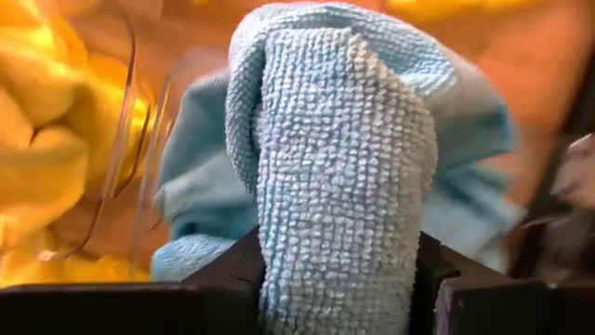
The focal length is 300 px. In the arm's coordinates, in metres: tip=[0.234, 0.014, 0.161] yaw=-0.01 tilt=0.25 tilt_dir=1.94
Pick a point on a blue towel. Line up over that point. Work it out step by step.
Blue towel: at (351, 98)
Going straight down, the gripper lands at: (332, 219)
Offset right in the image: about 0.004 m
Offset up in the image: about 0.039 m
Image right, in the arm's axes = (cos(yaw), sin(yaw)) = (cos(-0.01), sin(-0.01)) = (1.000, -0.010)
Image up, in the arm's axes = (-sin(yaw), cos(yaw)) = (0.010, 1.000)
Move = offset right * image right + offset up * image up = 0.004 * (1.000, -0.010) + 0.039 * (0.010, 1.000) = (0.004, 0.039) m
New position = tip + move = (0.234, 0.014) + (0.004, 0.039) = (0.238, 0.053) m
Length of the move = sqrt(0.004^2 + 0.039^2) = 0.039 m
Already lined up (within 0.02 m)? 0.039 >= 0.02, so no
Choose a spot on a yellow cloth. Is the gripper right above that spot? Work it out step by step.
Yellow cloth: at (25, 270)
Going straight down, the gripper lands at: (332, 219)
Offset right in the image: about -0.298 m
Offset up in the image: about -0.105 m
Image right, in the arm's axes = (cos(yaw), sin(yaw)) = (cos(-0.01), sin(-0.01)) = (1.000, -0.010)
Image up, in the arm's axes = (-sin(yaw), cos(yaw)) = (0.010, 1.000)
Move = offset right * image right + offset up * image up = -0.298 * (1.000, -0.010) + (-0.105) * (0.010, 1.000) = (-0.299, -0.102) m
New position = tip + move = (0.234, 0.014) + (-0.299, -0.102) = (-0.065, -0.088) m
Length of the move = sqrt((-0.299)^2 + (-0.102)^2) = 0.316 m
Lined up (within 0.02 m)? 0.316 >= 0.02, so no
